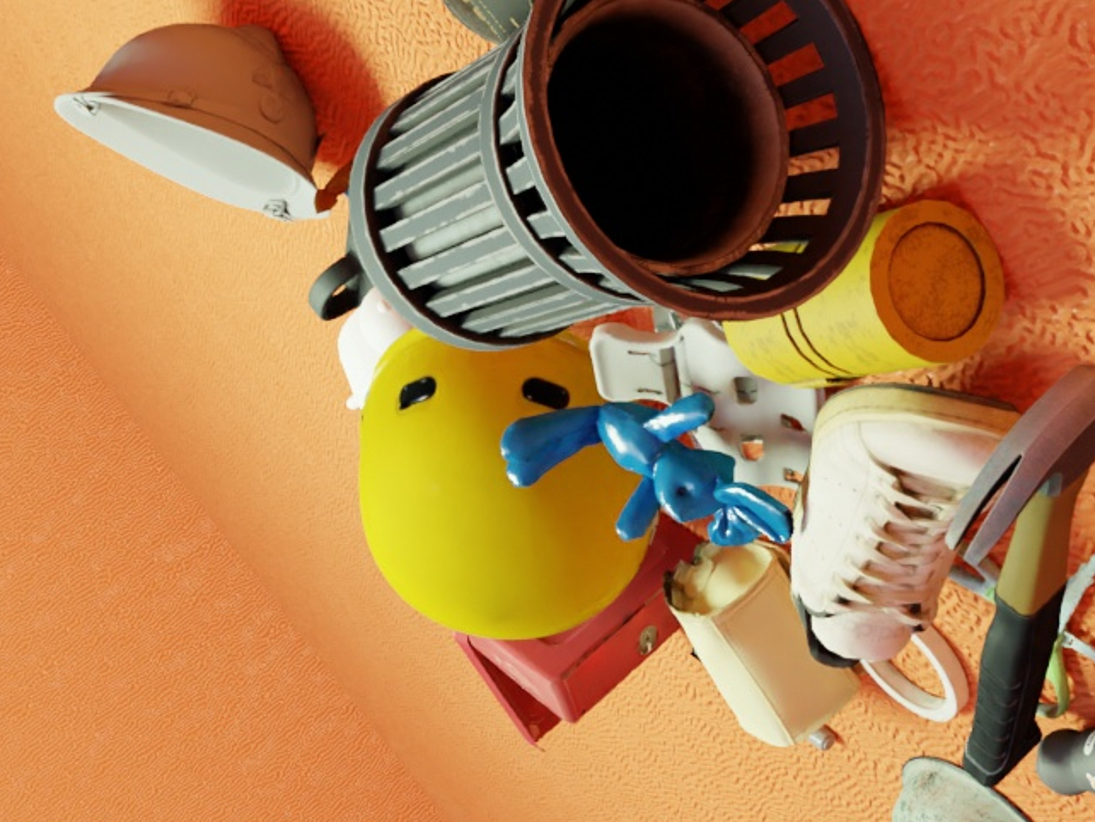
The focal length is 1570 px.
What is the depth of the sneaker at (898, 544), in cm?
77.1
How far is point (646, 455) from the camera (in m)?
0.82
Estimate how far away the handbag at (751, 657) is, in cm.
103.8
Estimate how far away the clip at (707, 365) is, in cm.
87.3
